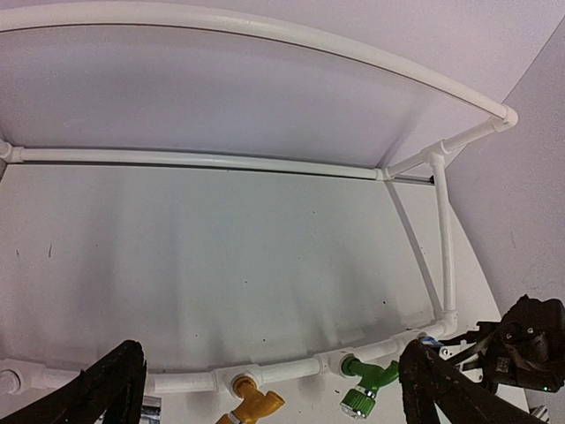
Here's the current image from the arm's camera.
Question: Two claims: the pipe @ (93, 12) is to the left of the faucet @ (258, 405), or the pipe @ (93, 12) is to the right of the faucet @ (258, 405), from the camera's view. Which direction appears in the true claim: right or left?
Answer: left

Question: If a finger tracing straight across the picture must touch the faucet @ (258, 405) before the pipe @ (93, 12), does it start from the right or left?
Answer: right

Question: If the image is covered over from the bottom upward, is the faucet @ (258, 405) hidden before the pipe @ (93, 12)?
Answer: yes

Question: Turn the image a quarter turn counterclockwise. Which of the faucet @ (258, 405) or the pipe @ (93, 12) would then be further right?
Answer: the faucet

